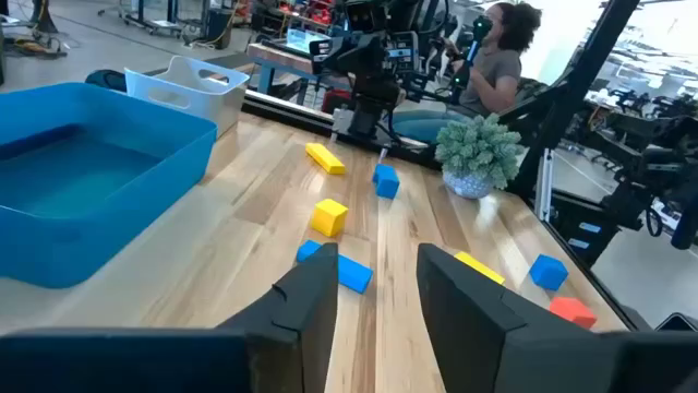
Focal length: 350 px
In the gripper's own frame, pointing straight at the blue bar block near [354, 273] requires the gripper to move down.
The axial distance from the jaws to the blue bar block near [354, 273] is 8.0 inches.
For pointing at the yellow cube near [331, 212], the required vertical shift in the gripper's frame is down.
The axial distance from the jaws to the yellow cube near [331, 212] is 11.1 inches.
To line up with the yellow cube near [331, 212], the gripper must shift left.
